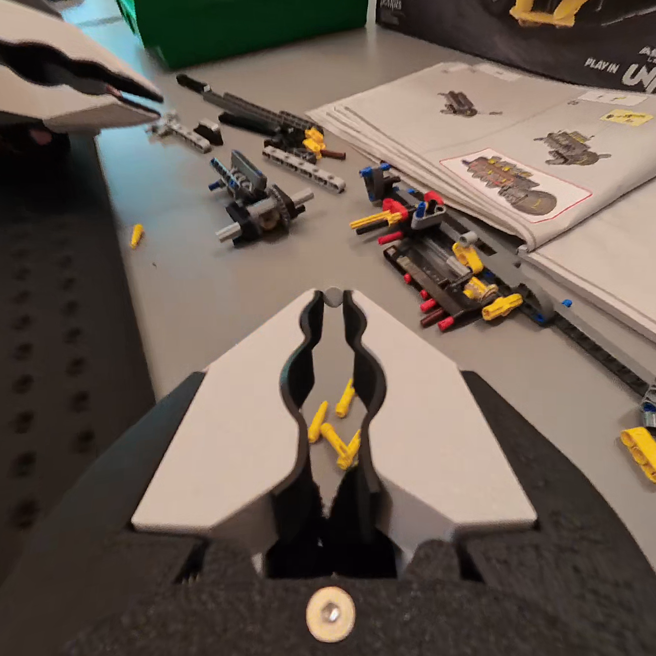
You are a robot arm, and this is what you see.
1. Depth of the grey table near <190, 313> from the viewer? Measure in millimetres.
Approximately 244mm.
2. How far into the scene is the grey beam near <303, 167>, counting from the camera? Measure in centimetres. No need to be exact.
It's 32cm away.
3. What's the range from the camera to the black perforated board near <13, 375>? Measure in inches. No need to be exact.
Approximately 8in.
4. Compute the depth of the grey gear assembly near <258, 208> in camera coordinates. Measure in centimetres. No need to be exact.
Around 27cm.
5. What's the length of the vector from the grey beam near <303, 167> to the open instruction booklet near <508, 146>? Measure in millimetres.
Around 166mm, point to point.
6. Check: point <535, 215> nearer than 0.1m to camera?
No
